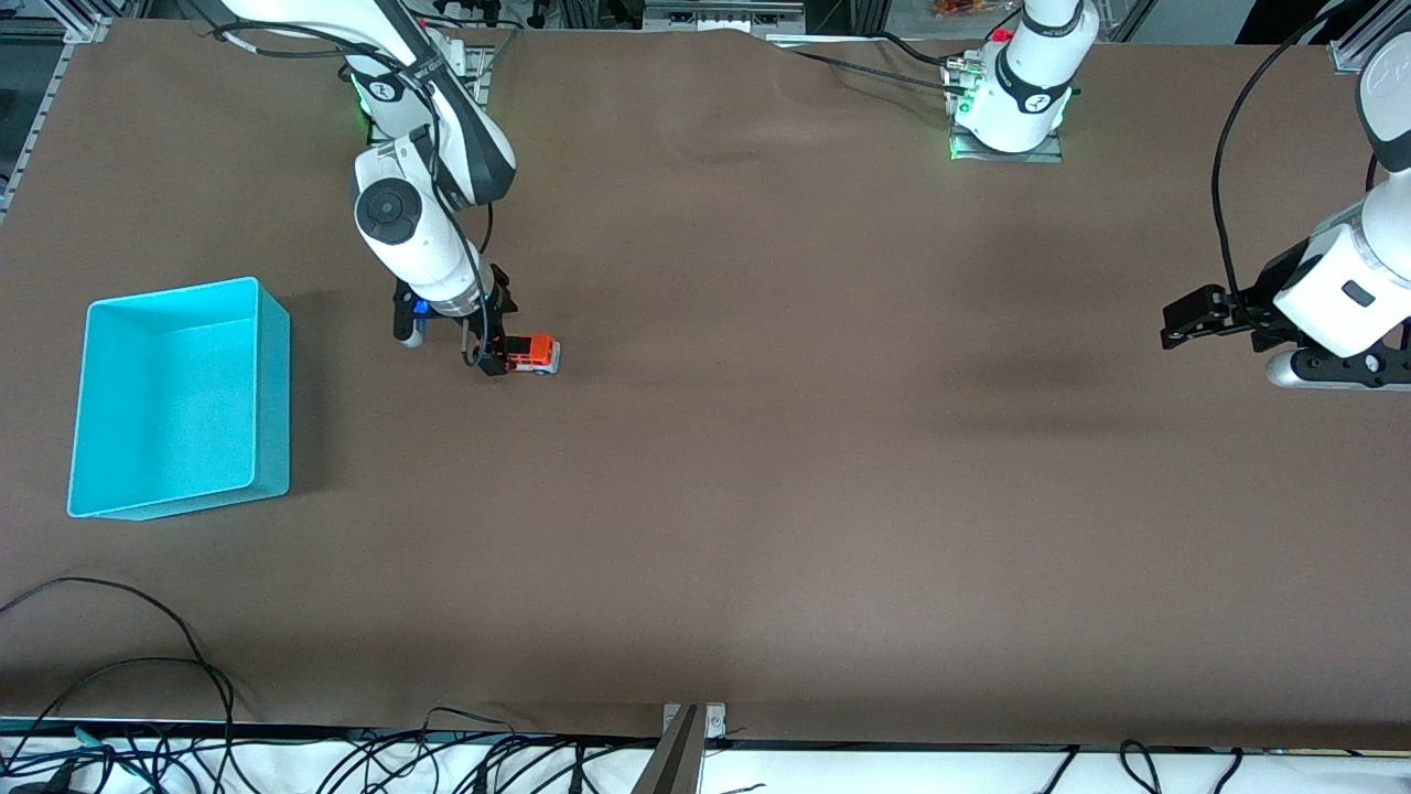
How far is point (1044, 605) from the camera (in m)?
1.009
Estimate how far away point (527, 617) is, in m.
1.002
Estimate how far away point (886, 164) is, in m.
1.236
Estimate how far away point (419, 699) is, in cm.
97.0
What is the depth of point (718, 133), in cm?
124.7
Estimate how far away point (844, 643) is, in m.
0.993
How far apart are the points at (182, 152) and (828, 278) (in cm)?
114.2
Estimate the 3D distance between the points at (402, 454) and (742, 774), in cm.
66.1
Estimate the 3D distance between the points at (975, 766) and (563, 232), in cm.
99.8
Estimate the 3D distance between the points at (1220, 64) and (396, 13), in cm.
140.2
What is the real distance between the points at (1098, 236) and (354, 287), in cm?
122.3
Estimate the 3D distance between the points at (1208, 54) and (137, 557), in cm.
196.2
